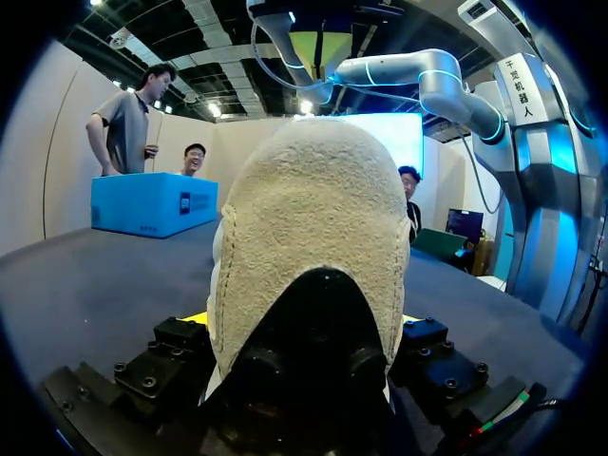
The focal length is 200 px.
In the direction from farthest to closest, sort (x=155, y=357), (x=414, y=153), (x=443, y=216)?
(x=443, y=216) > (x=414, y=153) > (x=155, y=357)

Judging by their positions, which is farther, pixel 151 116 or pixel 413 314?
pixel 151 116

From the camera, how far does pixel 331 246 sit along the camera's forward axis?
6.8cm

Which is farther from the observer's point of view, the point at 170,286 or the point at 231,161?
the point at 231,161

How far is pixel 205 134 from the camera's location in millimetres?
2310

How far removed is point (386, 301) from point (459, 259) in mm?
2343

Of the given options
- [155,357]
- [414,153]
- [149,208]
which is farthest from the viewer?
[414,153]

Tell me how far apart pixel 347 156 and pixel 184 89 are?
6282mm

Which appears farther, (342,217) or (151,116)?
(151,116)

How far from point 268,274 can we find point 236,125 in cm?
286.6

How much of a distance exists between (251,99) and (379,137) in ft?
14.830

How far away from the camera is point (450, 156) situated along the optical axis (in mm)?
2134

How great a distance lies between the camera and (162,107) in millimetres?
3766

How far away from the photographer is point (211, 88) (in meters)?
4.048

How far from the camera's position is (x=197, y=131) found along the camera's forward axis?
219.3cm

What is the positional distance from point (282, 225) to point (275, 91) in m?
5.848

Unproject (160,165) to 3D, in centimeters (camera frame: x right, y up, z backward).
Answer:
(-176.6, 82.5, -193.4)

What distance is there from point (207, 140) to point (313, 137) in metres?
2.920

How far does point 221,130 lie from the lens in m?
2.397

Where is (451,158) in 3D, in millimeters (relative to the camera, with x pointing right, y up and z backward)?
(2129, 1059, -2142)

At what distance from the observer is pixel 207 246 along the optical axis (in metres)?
0.351

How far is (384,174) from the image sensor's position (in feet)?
0.245

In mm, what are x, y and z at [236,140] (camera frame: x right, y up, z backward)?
(-887, 1229, -2380)
